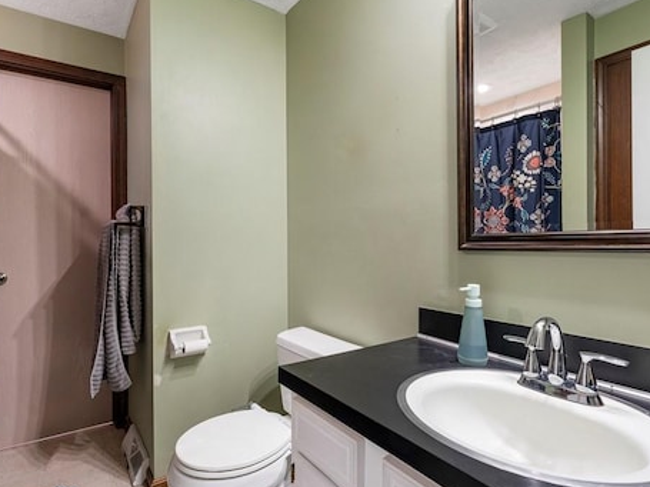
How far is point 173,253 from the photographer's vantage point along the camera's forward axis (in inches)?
63.7

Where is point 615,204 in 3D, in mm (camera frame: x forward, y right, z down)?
(890, 632, -83)

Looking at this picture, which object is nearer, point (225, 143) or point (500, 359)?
point (500, 359)

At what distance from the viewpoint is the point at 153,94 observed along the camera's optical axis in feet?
5.15

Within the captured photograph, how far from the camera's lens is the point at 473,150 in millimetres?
1149

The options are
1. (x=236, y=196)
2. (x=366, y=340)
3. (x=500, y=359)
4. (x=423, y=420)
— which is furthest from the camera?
(x=236, y=196)

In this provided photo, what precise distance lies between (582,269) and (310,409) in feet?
2.35

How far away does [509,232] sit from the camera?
108cm

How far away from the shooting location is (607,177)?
90 cm

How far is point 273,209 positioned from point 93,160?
1122mm

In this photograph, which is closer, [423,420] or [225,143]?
[423,420]

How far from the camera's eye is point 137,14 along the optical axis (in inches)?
71.8

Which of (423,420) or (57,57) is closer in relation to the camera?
(423,420)

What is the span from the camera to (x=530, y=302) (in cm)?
103

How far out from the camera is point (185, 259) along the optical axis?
5.41 ft

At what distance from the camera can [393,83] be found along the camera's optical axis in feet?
4.53

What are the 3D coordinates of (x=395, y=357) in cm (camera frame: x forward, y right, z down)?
(105, 19, 31)

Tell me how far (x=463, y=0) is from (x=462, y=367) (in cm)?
104

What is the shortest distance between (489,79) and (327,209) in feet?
2.56

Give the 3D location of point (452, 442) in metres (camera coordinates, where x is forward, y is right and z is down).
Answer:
(0.63, 0.20, 0.32)

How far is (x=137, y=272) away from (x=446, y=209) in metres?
1.32

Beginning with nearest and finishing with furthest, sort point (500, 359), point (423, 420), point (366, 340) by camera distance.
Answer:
point (423, 420) → point (500, 359) → point (366, 340)

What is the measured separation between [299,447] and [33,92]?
2.25m
